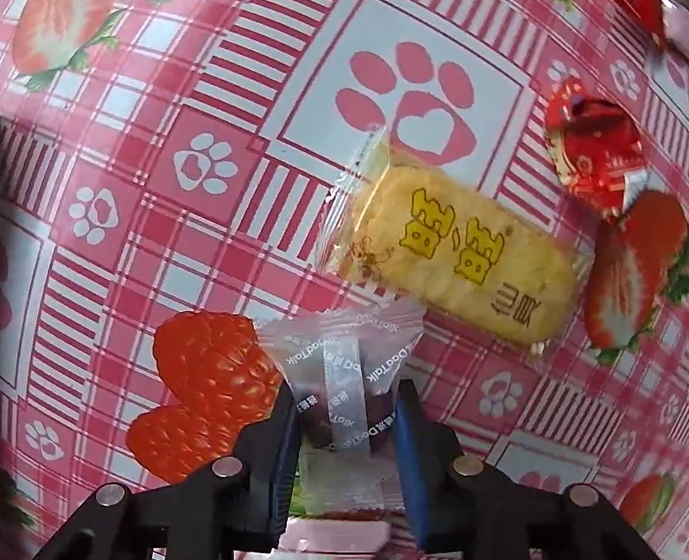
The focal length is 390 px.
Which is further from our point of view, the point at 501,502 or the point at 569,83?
the point at 569,83

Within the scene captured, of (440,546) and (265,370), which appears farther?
(265,370)

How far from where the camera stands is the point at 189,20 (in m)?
0.10

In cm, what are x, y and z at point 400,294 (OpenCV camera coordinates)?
(1.7, 0.5, 12.2)

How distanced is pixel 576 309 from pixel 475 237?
0.204 feet

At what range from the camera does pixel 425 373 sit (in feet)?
0.42

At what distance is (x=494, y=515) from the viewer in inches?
2.31

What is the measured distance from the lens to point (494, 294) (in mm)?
111

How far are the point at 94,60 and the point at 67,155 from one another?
3.4 cm

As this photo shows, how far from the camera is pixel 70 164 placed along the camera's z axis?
0.10 m

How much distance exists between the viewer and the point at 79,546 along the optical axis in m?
0.05

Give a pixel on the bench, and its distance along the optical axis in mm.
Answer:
(253, 68), 104 mm

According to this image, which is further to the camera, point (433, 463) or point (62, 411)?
point (62, 411)

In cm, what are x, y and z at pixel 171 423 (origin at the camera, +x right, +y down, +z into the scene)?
(-5.9, 4.8, 11.8)

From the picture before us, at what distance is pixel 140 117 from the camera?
10.2 cm

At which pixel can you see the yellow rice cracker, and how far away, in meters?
[454,247], 0.107 meters

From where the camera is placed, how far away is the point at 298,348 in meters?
0.11

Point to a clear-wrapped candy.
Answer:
(346, 363)

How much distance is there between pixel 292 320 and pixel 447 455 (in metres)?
0.06

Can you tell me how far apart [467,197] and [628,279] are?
0.09m
